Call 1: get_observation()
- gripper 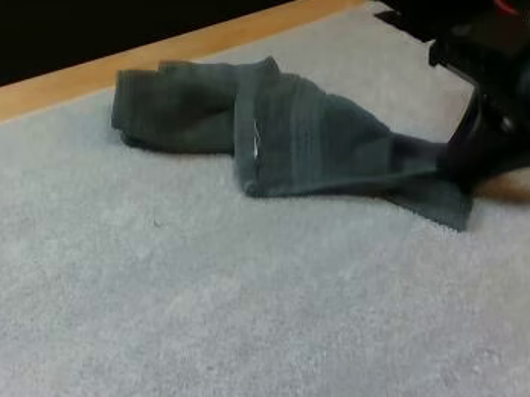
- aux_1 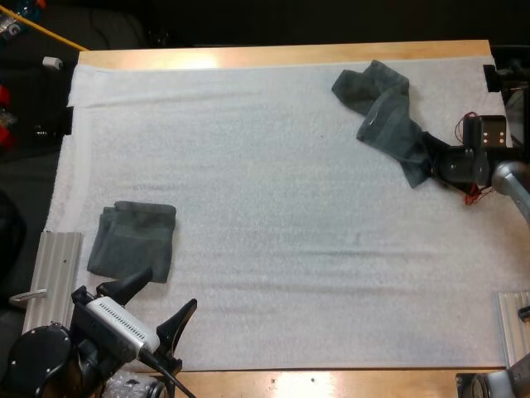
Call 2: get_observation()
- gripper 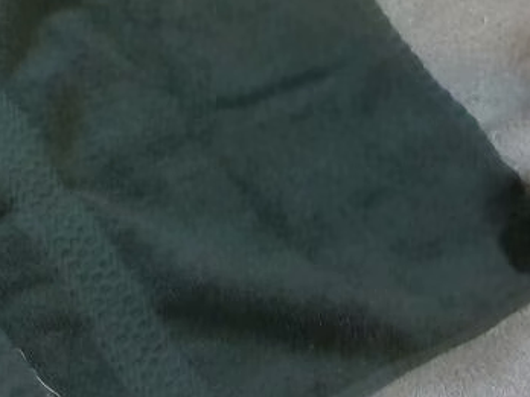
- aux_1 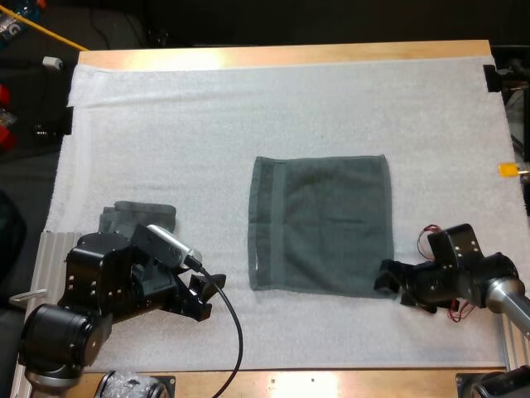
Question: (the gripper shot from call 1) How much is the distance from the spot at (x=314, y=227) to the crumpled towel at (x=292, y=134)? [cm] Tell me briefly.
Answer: Roughly 7.7 centimetres.

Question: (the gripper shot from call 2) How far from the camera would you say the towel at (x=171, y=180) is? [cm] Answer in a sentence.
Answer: That's 40.2 centimetres.

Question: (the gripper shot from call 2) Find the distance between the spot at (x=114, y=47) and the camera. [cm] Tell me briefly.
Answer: 42.7 centimetres from the camera.

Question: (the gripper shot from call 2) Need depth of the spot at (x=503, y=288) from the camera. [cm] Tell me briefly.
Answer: Depth: 43.6 centimetres.

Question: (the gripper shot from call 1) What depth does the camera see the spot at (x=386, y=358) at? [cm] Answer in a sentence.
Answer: The camera is 54.3 centimetres from the spot at (x=386, y=358).

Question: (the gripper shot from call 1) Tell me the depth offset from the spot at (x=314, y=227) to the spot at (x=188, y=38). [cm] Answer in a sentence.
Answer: The spot at (x=188, y=38) sits 22.0 centimetres further back.

